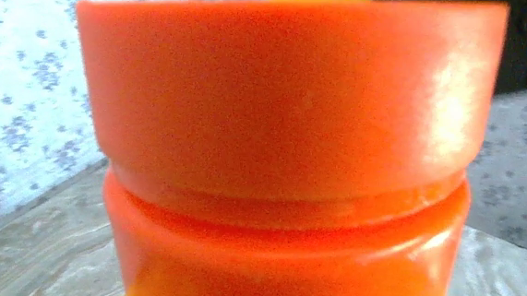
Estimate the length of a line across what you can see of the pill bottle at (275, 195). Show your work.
Actual size ≈ 5.4 cm
Edges: (104, 195), (469, 195)
Apparent size = 469 - 104 = 365 px
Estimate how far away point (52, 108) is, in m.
0.48
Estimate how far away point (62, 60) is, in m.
0.47
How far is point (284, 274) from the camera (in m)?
0.04
